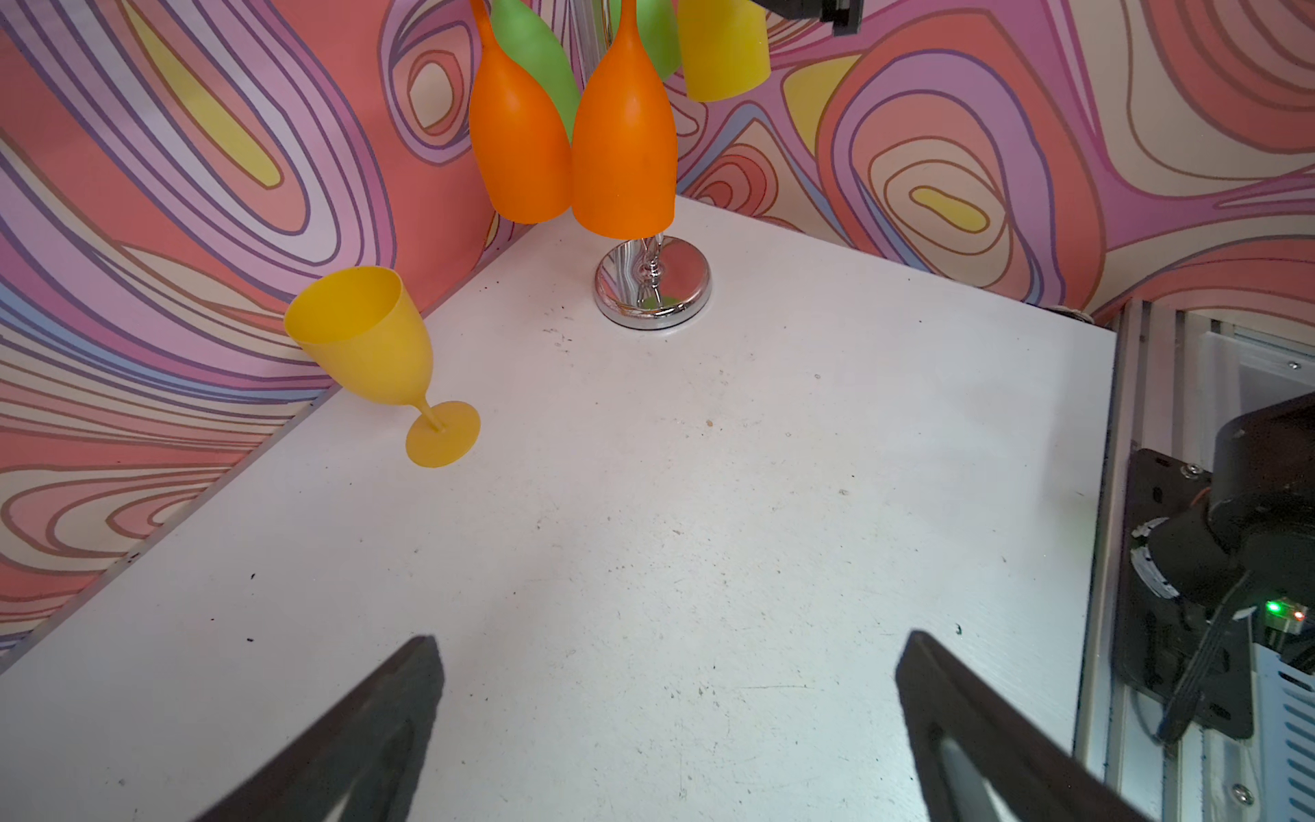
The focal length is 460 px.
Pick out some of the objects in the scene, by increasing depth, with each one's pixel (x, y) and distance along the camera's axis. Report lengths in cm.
- orange plastic goblet: [624, 149]; 31.7 cm
- orange plastic goblet: [520, 143]; 36.2 cm
- yellow plastic goblet: [361, 325]; 38.2 cm
- chrome glass holder stand: [658, 281]; 55.8 cm

